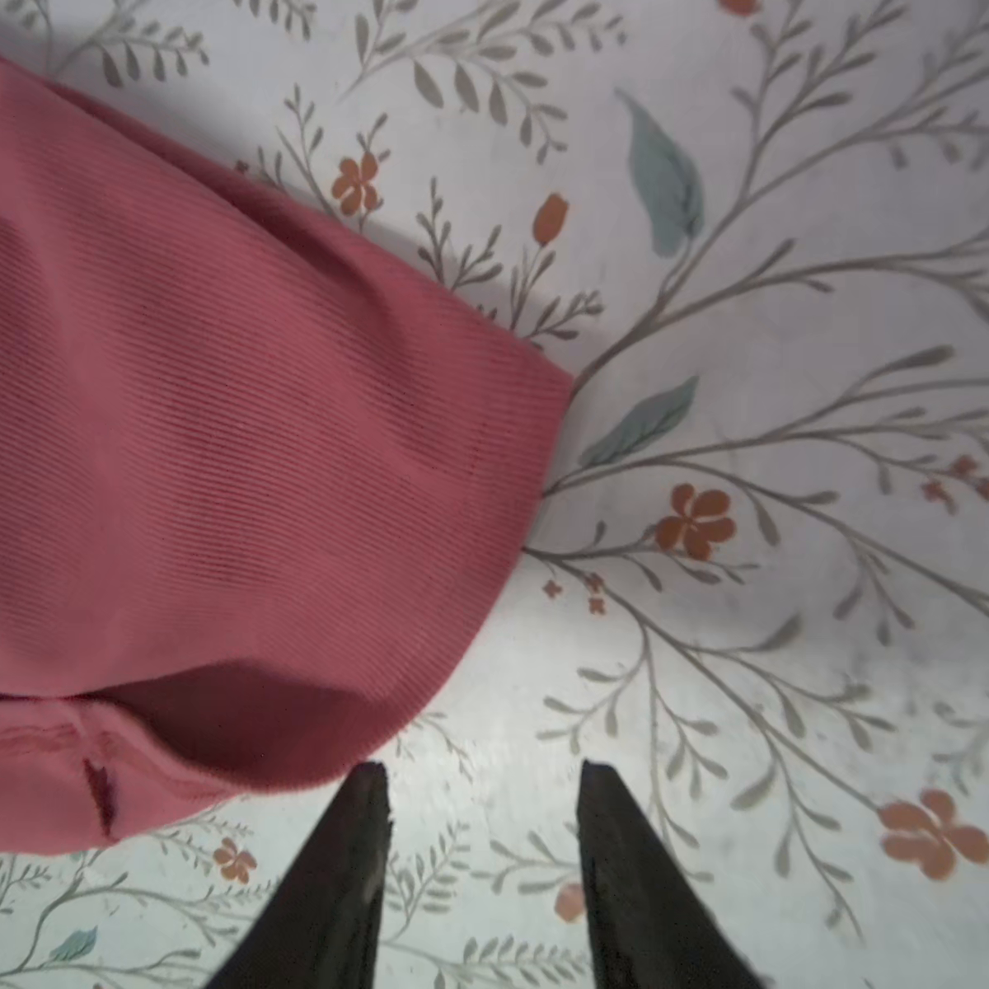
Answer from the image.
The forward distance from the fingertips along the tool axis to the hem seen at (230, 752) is 4.3 centimeters.
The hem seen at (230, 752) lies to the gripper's left.
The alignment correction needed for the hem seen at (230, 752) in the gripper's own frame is 6.8 centimeters left and 4.2 centimeters down.
